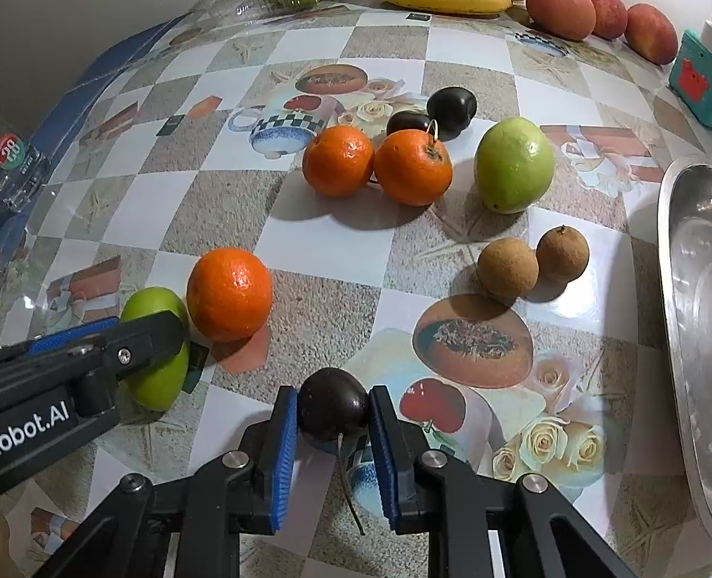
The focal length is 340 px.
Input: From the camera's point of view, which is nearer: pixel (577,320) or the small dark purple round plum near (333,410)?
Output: It looks like the small dark purple round plum near (333,410) is nearer.
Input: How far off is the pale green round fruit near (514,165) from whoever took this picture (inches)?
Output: Roughly 5.0in from the viewpoint.
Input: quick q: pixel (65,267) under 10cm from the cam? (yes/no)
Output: no
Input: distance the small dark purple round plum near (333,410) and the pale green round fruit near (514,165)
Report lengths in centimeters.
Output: It's about 12.2cm.
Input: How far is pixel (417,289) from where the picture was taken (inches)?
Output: It's 5.7in away.
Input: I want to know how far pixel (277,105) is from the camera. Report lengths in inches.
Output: Looks like 8.1in.
